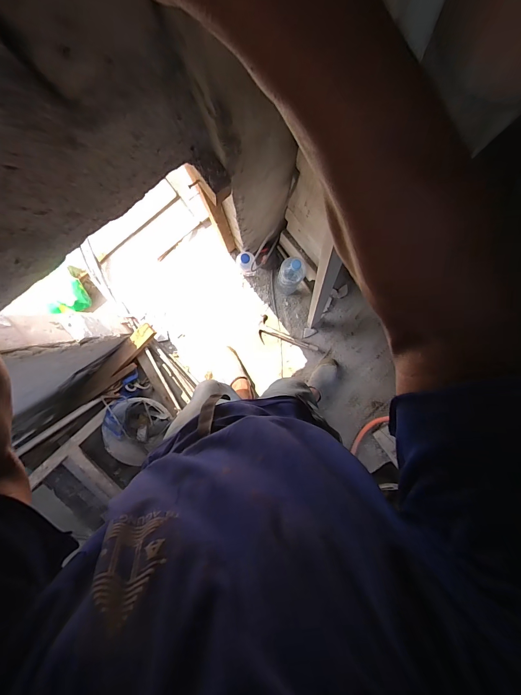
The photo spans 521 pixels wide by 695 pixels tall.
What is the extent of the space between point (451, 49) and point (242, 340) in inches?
40.13

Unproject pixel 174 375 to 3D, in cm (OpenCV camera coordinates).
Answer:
(-35.3, 11.6, 131.0)

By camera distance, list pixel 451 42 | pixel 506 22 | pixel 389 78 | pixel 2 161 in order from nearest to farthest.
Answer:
pixel 389 78, pixel 2 161, pixel 506 22, pixel 451 42

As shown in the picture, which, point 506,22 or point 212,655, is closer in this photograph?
point 212,655

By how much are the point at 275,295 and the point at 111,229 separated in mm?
1138

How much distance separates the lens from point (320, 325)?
1.319 meters

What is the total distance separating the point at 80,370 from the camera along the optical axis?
1.129 metres

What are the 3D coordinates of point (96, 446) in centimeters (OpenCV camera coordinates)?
(-69.9, 41.9, 135.6)

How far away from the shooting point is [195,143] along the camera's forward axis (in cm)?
45.6

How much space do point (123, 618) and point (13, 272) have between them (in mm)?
428

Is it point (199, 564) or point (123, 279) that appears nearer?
point (199, 564)

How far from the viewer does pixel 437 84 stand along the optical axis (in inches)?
15.32

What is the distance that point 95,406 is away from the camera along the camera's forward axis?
3.866 ft

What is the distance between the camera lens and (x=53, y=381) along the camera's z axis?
1074 millimetres

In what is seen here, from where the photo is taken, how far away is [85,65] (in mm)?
274

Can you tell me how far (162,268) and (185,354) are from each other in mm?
883

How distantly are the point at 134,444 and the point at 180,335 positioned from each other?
463 mm

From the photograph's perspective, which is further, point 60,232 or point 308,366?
point 308,366

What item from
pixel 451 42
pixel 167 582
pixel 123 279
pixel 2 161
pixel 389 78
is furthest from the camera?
pixel 123 279

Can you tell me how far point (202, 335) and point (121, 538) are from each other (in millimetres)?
1077

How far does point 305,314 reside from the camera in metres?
1.289

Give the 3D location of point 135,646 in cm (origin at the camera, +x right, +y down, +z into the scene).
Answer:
(-7.0, 16.7, 17.8)

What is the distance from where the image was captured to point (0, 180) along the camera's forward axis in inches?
11.64
